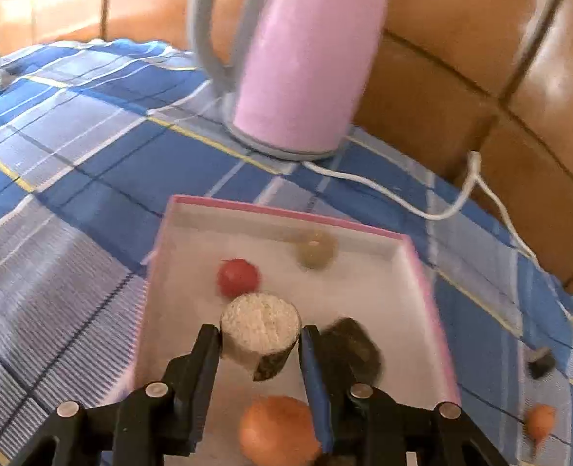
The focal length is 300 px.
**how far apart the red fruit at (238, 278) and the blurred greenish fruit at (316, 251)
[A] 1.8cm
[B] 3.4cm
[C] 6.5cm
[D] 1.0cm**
[C] 6.5cm

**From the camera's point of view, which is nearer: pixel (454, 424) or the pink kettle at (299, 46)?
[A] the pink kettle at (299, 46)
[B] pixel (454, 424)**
[B] pixel (454, 424)

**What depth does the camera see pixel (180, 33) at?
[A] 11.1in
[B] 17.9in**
[B] 17.9in

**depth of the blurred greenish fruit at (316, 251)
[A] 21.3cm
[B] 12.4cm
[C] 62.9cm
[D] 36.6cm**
[A] 21.3cm

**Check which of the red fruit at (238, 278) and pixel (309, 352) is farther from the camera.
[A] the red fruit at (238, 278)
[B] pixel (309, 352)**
[A] the red fruit at (238, 278)

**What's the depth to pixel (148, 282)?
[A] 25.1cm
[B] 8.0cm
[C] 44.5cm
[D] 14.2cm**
[D] 14.2cm

